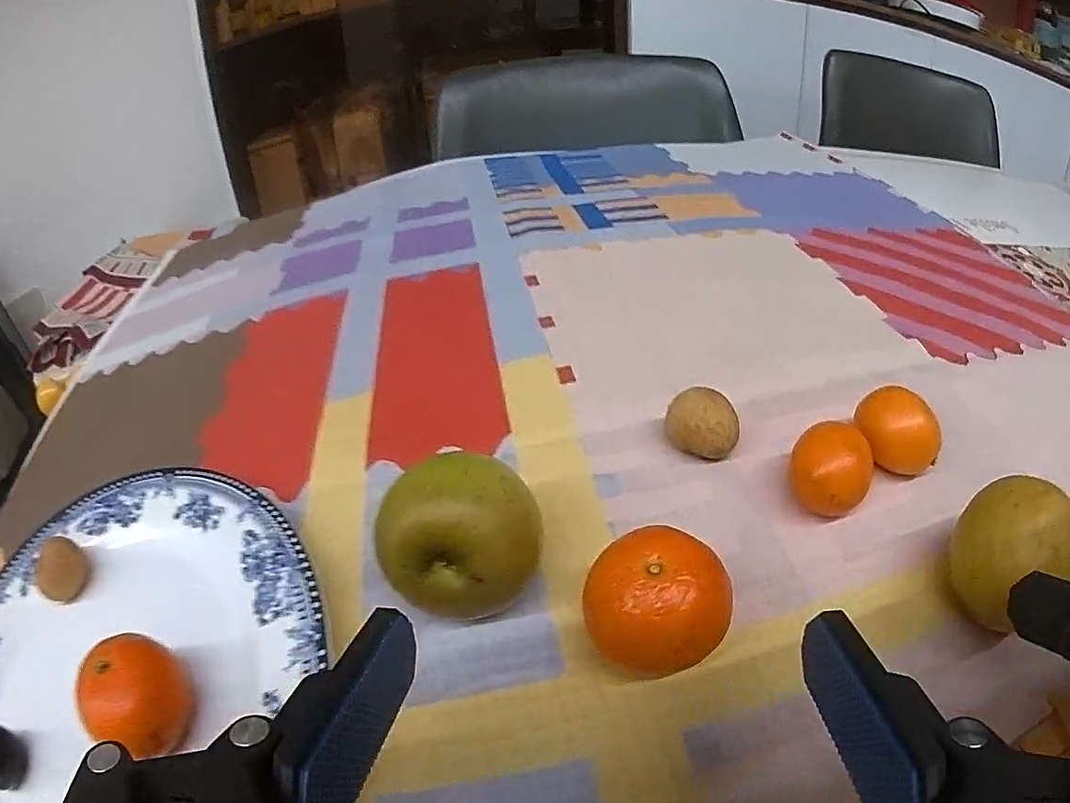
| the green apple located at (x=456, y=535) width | 1.8 in |
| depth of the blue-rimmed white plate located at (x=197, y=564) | 6.8 in |
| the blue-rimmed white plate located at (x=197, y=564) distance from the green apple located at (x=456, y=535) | 4.7 in |
